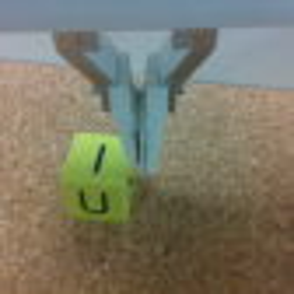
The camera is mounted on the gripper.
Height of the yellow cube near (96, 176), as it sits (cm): 3.5
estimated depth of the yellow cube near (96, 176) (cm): 19.0
